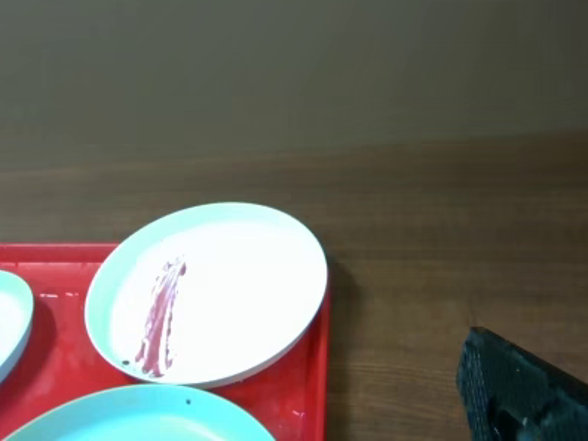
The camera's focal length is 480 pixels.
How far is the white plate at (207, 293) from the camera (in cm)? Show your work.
Physical size: about 18.0 cm
Edges: (88, 295), (322, 295)
Size in the image = 322 - 88 = 234 px
Depth = focal length * physical size / size in the image = 480 * 18.0 / 234 = 36.9 cm
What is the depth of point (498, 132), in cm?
57.5
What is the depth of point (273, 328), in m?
0.334
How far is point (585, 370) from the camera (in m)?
0.278
